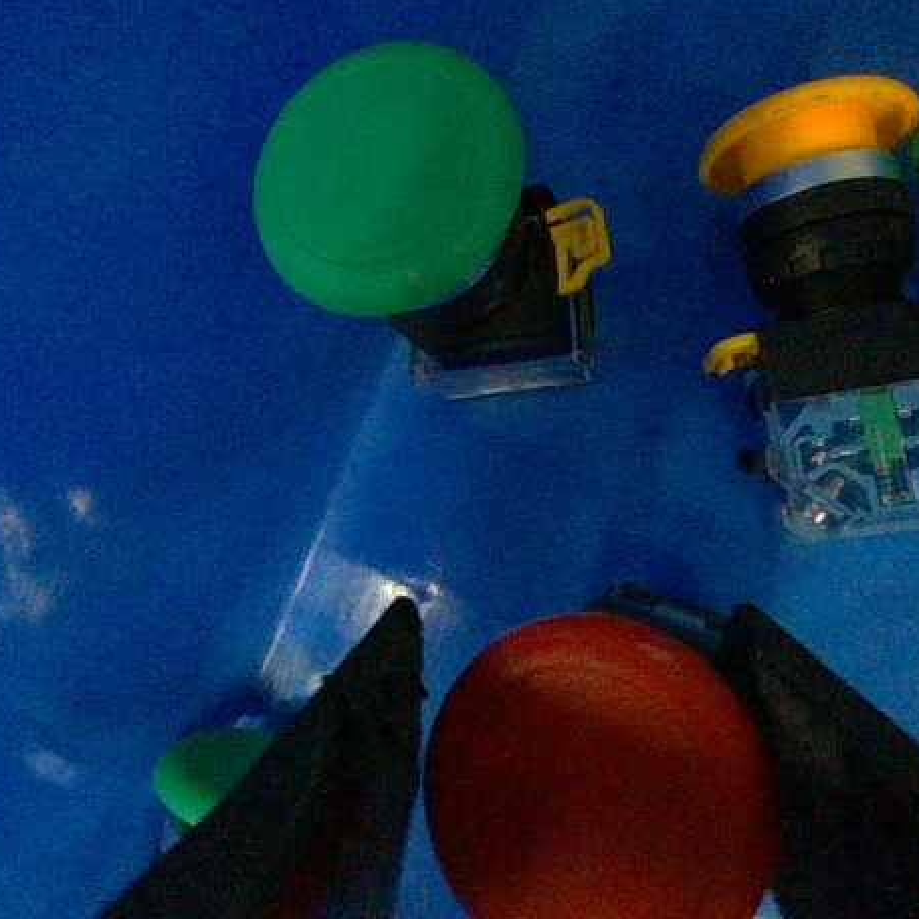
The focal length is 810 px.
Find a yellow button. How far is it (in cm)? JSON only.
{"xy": [812, 142], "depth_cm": 13.6}
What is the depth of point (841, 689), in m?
0.082
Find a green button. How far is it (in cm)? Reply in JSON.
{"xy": [390, 176], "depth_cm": 10.3}
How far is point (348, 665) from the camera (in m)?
0.081
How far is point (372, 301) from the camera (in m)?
0.102
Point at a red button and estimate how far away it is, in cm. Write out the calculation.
Position in the image: (600, 778)
Endpoints: (429, 765), (768, 765)
Span in the image = 768 − 429 = 339 px
Real span ≈ 3.5 cm
Depth = focal length × real span ÷ span in the image = 810 × 3.5 ÷ 339 = 8.4 cm
